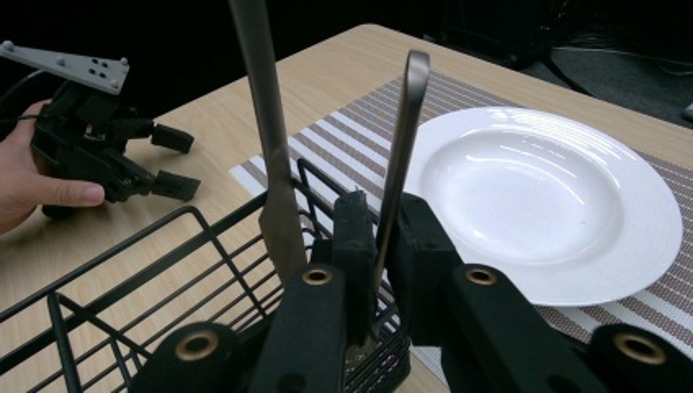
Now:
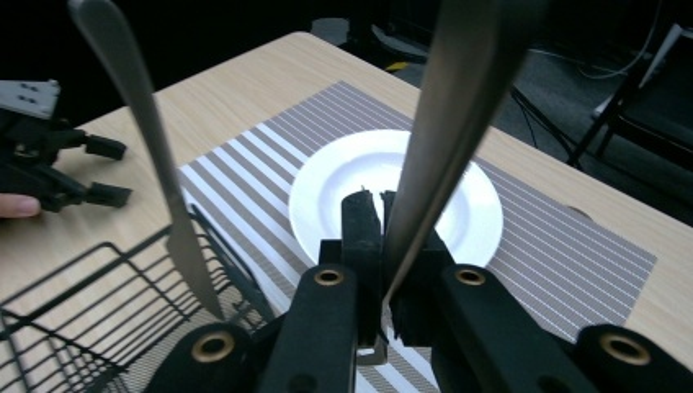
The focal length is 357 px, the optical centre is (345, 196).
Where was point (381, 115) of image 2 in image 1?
[470, 97]
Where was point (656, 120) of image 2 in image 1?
out of view
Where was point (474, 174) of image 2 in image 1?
[616, 151]
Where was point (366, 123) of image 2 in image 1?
[456, 107]
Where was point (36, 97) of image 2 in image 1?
[107, 72]
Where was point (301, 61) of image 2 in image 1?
[372, 50]
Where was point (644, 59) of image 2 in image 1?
out of view
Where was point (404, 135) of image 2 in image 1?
[512, 111]
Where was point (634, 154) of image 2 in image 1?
out of view
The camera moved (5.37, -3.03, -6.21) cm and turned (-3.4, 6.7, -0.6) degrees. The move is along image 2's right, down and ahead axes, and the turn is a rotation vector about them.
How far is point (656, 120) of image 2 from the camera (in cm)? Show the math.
In image 1: out of view, so can't triangulate
Depth by eye ≈ 82.4 cm
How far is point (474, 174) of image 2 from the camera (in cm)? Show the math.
In image 1: (616, 151)
Lens distortion: small
With the camera's turn undone = (616, 151) rotated by (3.4, -6.7, 0.6) degrees = (558, 136)
Shift in x = 558 − 474 = 84 px
Pixels from centre = 558 − 345 = 213 px
Depth = (focal length × move right − pixels from centre × move ahead) / shift = (357 × 5.37 − 213 × (-6.21)) / 84 = (1917.09 − (-1322.73)) / 84 = 3239.82 / 84 = 38.6 cm
